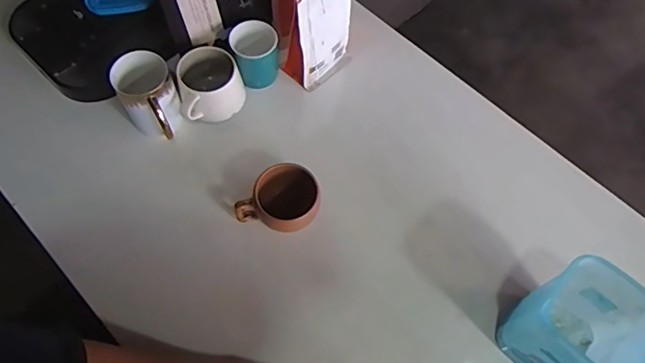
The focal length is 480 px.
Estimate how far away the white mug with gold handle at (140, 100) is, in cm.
63.8
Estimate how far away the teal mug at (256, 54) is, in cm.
68.9
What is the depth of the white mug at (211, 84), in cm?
66.2
